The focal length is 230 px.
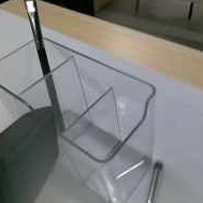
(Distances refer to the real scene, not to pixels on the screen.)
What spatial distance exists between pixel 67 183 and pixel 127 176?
0.076 m

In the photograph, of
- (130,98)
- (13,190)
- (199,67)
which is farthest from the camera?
(199,67)

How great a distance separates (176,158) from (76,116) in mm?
109

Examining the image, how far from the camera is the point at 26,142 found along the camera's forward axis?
0.238 ft

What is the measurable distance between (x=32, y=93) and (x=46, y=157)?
0.108 metres

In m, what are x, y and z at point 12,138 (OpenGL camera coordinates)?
(-0.026, -0.011, -0.072)

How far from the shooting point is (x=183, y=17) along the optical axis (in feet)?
5.415

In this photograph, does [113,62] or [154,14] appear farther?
[154,14]

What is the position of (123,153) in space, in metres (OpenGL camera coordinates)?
(0.014, -0.034, -0.151)

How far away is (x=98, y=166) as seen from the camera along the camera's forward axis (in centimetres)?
14.8

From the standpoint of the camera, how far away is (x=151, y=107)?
0.160m

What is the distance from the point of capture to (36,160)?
3.12 inches

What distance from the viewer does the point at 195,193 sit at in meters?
0.199

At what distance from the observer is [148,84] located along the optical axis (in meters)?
0.160

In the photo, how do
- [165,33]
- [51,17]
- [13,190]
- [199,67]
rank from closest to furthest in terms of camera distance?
[13,190] → [199,67] → [51,17] → [165,33]

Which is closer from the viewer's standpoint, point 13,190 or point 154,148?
point 13,190

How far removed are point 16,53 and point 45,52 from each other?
0.024m

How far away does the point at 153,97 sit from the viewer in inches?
6.04

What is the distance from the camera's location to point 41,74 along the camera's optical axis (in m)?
0.238

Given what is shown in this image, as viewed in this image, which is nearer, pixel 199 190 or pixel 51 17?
pixel 199 190

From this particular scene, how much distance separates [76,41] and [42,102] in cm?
22.0

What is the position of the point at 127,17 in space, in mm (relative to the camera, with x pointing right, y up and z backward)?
(200, 638, -1762)

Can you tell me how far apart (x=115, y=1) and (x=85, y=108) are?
1919 mm
